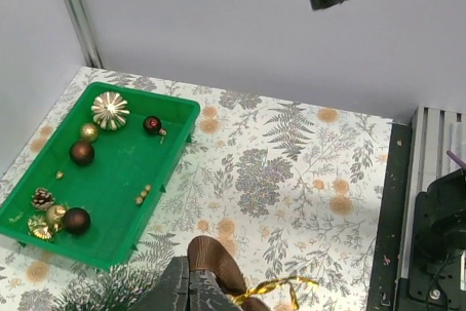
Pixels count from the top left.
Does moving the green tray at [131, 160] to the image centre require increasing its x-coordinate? yes
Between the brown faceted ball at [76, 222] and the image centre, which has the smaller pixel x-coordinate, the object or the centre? the object
